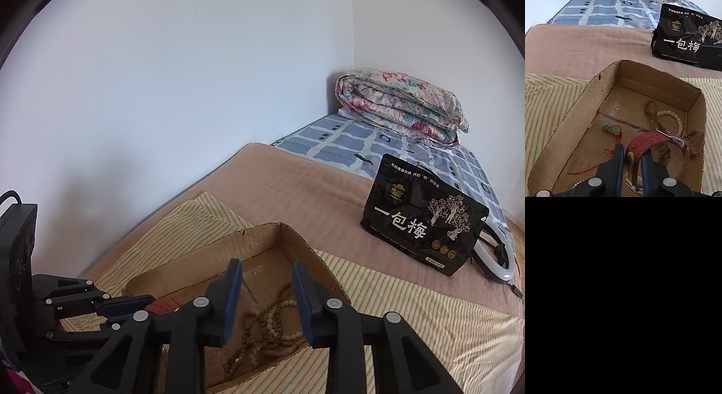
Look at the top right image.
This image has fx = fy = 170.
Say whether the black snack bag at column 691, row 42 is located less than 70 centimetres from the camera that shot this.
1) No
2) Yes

2) Yes

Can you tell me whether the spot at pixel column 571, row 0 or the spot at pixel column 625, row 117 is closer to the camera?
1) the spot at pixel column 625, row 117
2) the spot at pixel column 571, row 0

1) the spot at pixel column 625, row 117

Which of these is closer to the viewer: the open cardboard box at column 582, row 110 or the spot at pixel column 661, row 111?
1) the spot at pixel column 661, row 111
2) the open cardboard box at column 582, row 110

2) the open cardboard box at column 582, row 110

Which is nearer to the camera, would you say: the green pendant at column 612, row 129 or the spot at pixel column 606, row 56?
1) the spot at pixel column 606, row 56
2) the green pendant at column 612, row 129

2) the green pendant at column 612, row 129

